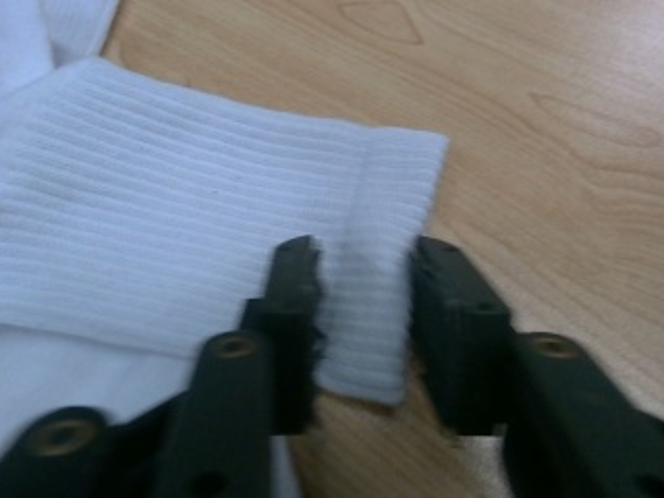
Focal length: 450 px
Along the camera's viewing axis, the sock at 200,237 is 9.7 centimetres out.
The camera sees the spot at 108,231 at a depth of 9.7 centimetres.
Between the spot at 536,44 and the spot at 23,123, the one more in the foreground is the spot at 23,123.
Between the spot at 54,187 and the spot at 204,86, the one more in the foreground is the spot at 54,187.
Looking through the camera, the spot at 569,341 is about 7.0 centimetres away.
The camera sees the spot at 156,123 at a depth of 10.9 centimetres.
